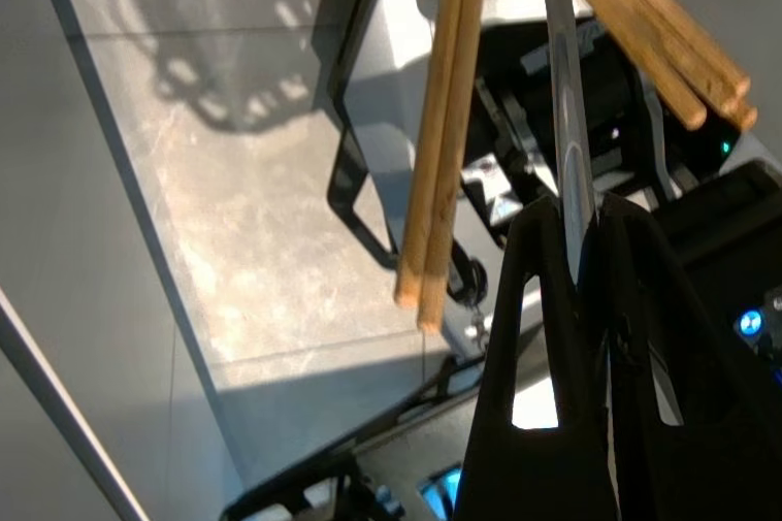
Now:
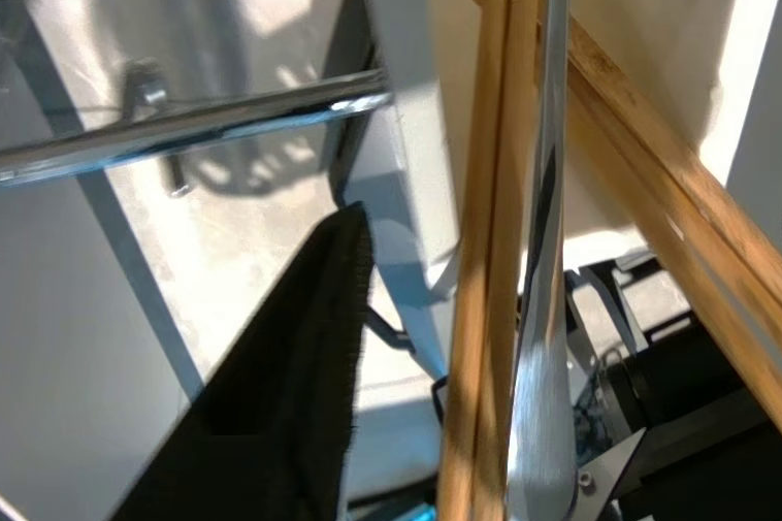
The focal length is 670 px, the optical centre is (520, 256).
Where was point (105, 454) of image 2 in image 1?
[111, 350]
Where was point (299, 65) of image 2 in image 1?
[297, 2]
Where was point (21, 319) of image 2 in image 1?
[43, 195]
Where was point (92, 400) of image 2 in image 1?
[100, 297]
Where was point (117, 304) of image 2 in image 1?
[119, 223]
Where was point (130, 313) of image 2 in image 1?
[130, 236]
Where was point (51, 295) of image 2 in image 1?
[66, 187]
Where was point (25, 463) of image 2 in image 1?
[47, 322]
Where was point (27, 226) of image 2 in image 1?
[47, 119]
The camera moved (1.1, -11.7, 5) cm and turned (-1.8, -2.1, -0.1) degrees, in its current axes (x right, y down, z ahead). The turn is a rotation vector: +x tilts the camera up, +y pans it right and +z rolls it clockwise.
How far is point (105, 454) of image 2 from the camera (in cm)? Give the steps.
In image 1: (111, 350)
Lens distortion: small
Without the rotation = (111, 350) rotated by (1.8, 2.1, 0.1) degrees = (145, 326)
Disparity in y = 326 − 454 = -128 px
Pixels from centre = 326 − 256 = 70 px
Depth = (focal length × move down − pixels from centre × move ahead) ÷ disparity = (670 × (-11.7) − 70 × 5) ÷ (-128) = (-7839 − 350) ÷ (-128) = -8189 ÷ (-128) = 64.0 cm
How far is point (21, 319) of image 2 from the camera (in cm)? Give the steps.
In image 1: (43, 195)
Lens distortion: small
Without the rotation = (43, 195) rotated by (1.8, 2.1, 0.1) degrees = (78, 175)
Disparity in y = 175 − 319 = -144 px
Pixels from centre = 175 − 256 = -81 px
Depth = (focal length × move down − pixels from centre × move ahead) ÷ disparity = (670 × (-11.7) − (-81) × 5) ÷ (-144) = (-7839 − (-405)) ÷ (-144) = -7434 ÷ (-144) = 51.6 cm
